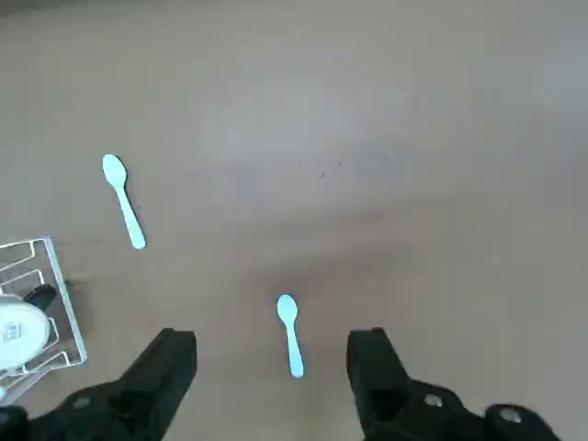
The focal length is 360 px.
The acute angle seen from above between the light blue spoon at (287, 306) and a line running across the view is 84 degrees.
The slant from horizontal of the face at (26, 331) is 39 degrees.
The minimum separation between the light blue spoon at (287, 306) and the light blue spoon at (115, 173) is 24.1 centimetres.
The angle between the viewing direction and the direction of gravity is 9 degrees.
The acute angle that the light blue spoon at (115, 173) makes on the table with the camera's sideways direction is 73 degrees.
